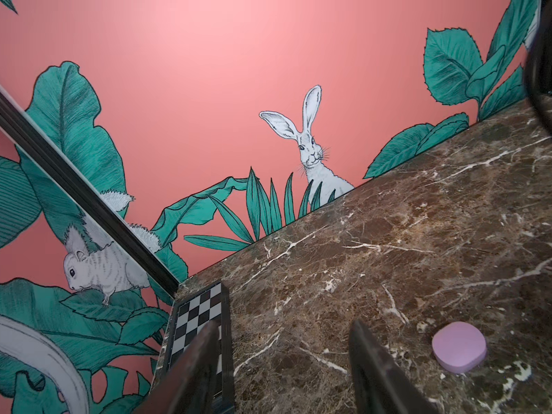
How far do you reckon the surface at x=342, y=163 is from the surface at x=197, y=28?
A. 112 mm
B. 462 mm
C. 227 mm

B

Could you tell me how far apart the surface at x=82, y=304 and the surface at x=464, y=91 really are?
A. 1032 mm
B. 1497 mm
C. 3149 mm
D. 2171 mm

A

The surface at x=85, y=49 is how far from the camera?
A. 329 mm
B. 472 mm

B

